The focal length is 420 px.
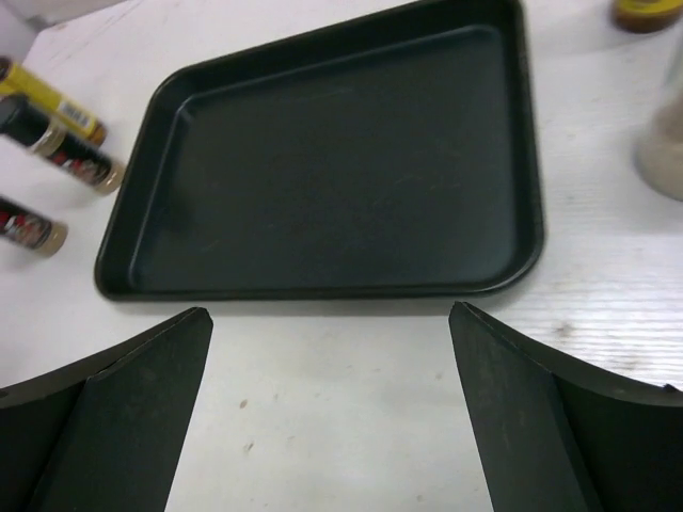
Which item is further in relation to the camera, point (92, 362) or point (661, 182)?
point (661, 182)

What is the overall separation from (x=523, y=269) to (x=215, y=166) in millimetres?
275

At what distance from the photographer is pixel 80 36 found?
0.588 metres

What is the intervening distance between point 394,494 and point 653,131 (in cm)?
24.3

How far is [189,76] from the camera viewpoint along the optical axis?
1.348ft

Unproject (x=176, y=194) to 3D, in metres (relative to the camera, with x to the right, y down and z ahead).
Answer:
(-0.151, -0.059, 0.379)

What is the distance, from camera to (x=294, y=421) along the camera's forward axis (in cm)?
26.0

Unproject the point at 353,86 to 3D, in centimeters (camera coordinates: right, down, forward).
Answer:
(0.9, -14.4, 34.8)

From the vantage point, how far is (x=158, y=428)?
10.7 cm

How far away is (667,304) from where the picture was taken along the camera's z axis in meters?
0.210

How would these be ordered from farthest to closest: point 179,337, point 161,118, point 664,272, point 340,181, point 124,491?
point 161,118 > point 340,181 > point 664,272 > point 179,337 > point 124,491

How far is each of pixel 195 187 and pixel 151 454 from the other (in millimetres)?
305

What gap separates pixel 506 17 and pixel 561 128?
100 millimetres

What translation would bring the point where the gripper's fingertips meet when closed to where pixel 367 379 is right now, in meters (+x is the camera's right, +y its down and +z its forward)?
(0.020, 0.053, 0.104)

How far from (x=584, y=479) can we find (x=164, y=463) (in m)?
0.099

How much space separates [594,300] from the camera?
0.223 metres

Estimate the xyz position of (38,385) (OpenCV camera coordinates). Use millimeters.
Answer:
(-59, 24, 81)

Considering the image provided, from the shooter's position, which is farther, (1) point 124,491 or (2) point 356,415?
(2) point 356,415

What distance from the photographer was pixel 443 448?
223 millimetres

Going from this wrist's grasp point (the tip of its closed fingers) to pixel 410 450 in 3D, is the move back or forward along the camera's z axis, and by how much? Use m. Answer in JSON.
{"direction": "forward", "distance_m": 0.080}

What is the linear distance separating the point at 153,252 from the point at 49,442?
0.319m

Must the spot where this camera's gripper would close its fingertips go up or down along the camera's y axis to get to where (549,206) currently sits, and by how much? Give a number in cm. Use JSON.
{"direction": "up", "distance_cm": 5.1}

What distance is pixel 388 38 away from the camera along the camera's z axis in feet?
1.131

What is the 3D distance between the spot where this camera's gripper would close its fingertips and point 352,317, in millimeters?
125

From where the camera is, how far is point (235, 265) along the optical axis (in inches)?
12.70

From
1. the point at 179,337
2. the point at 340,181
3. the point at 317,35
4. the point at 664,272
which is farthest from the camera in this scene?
the point at 317,35
